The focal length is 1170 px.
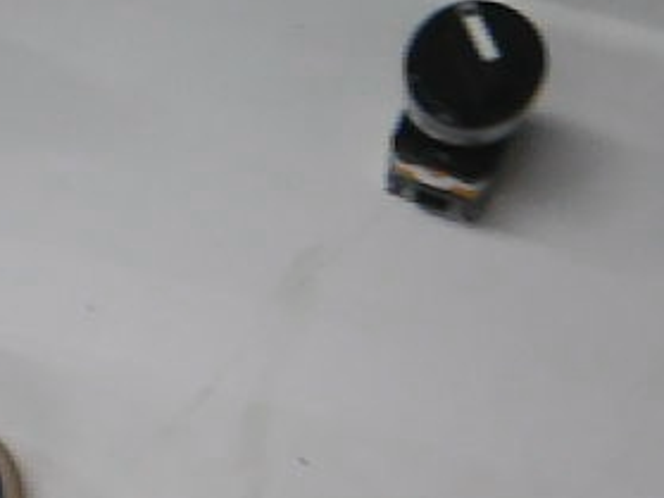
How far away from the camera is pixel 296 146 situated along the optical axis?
0.362m

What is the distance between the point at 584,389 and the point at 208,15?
162 millimetres

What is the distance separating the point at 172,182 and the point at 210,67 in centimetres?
3.9

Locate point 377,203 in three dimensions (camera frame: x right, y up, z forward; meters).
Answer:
(0.013, 0.013, 0.356)

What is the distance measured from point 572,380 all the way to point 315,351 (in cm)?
7.3

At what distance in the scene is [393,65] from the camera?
370 millimetres

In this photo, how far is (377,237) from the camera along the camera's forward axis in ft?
1.158

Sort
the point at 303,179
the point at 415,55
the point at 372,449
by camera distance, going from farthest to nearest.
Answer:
1. the point at 303,179
2. the point at 372,449
3. the point at 415,55

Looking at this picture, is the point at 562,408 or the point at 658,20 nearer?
the point at 562,408

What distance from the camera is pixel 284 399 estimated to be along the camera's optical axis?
13.29 inches

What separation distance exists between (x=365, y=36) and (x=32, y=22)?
10.6 cm

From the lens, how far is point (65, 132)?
363 mm

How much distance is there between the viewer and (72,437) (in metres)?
0.333

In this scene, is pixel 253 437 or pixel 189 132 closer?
pixel 253 437

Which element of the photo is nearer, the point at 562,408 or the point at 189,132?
the point at 562,408

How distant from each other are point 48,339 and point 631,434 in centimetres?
17.0

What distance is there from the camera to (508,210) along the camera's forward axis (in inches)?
14.01

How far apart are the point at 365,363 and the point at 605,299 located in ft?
0.234

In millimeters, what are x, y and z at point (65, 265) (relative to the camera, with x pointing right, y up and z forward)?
(-81, -5, 349)

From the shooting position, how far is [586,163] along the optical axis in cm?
36.0

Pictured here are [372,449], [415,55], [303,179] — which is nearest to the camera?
[415,55]

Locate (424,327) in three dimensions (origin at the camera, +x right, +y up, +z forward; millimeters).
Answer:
(27, -23, 345)

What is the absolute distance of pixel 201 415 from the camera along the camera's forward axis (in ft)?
1.102
